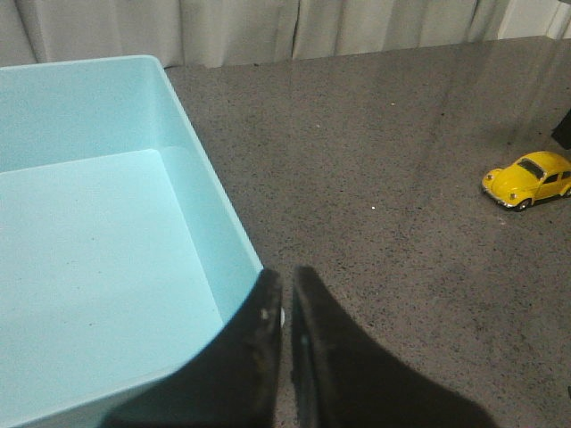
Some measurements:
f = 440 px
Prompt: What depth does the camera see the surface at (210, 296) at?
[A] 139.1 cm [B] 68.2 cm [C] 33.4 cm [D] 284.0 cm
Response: C

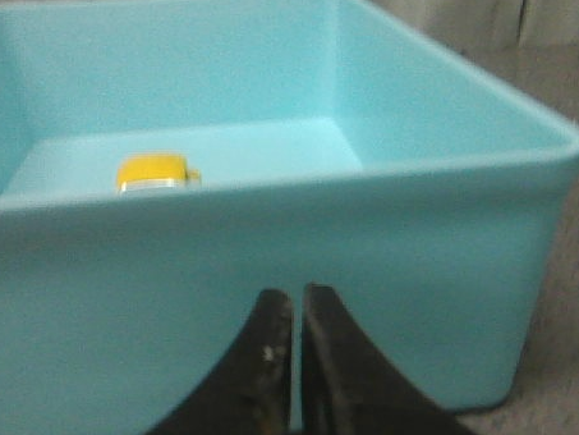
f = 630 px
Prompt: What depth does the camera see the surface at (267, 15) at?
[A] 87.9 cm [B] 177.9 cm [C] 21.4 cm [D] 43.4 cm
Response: D

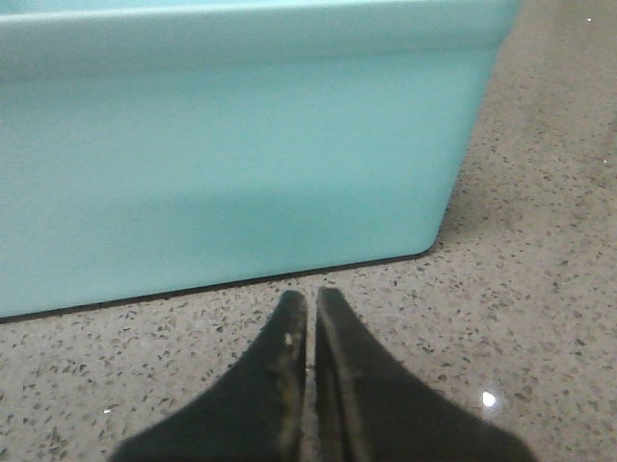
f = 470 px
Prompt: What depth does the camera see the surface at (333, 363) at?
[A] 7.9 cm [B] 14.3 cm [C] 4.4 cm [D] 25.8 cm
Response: A

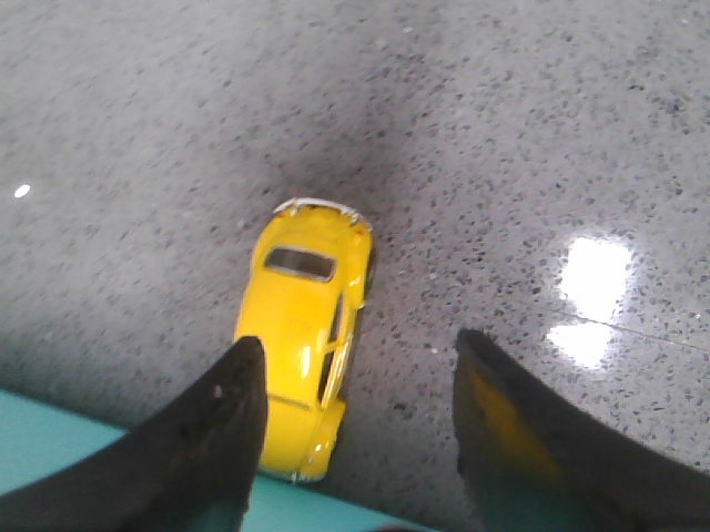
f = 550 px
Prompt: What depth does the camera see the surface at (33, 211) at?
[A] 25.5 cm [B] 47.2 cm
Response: A

